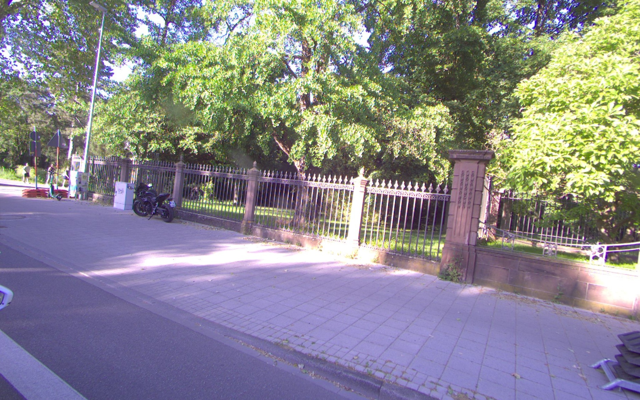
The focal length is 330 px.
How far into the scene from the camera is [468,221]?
697 cm

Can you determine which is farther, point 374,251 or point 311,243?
point 311,243

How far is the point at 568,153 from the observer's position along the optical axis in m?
5.11

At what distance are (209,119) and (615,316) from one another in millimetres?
10497

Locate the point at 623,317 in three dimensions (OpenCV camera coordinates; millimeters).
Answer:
(5252, 1811, 5719)

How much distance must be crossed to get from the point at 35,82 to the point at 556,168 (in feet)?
78.7

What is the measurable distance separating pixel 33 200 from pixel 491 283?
1699 centimetres

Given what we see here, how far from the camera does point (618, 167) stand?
4715 millimetres

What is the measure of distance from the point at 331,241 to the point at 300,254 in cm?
97

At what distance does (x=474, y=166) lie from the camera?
694cm

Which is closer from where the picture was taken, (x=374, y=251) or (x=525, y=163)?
(x=525, y=163)

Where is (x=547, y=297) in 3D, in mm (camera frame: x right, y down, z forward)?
(4332, 1629, 6294)

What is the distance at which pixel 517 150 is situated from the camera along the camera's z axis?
6.24 metres

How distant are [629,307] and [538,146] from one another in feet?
10.5

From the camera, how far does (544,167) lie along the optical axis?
5240mm

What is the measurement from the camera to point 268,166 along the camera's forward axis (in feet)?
106

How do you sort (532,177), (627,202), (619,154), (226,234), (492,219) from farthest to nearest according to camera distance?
(492,219)
(226,234)
(627,202)
(532,177)
(619,154)

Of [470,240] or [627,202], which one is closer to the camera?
[470,240]

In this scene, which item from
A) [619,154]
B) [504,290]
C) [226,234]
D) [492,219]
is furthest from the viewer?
[492,219]

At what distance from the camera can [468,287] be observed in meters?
6.60

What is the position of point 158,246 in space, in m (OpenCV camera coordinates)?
(-3.80, 0.83, 7.67)

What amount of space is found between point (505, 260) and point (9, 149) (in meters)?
93.7

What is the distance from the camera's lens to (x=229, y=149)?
27.7 metres
